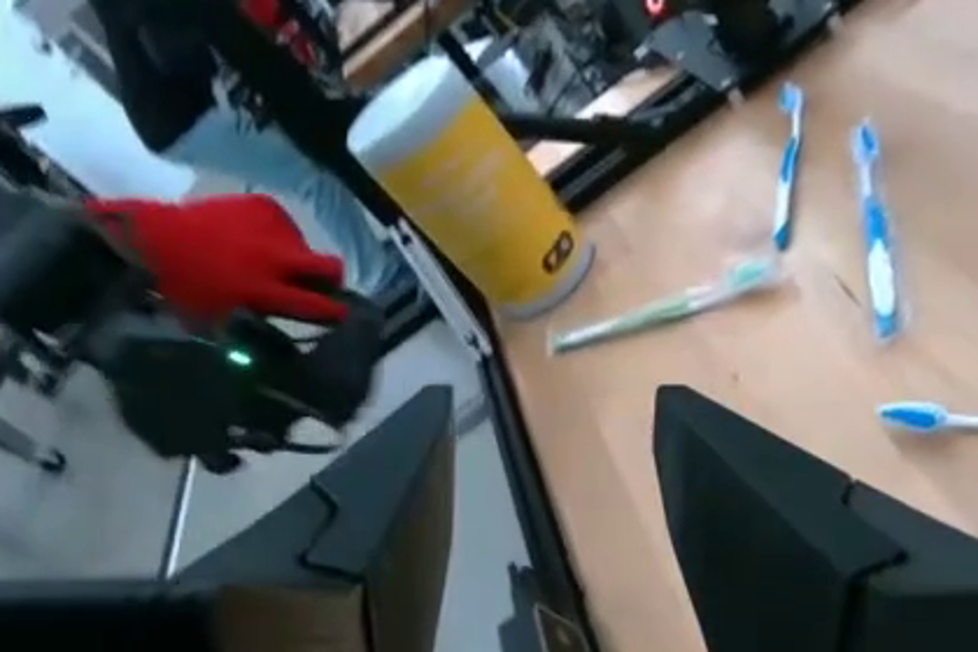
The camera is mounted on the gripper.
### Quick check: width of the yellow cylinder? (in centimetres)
10.3 centimeters

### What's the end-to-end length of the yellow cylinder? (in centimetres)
22.7 centimeters

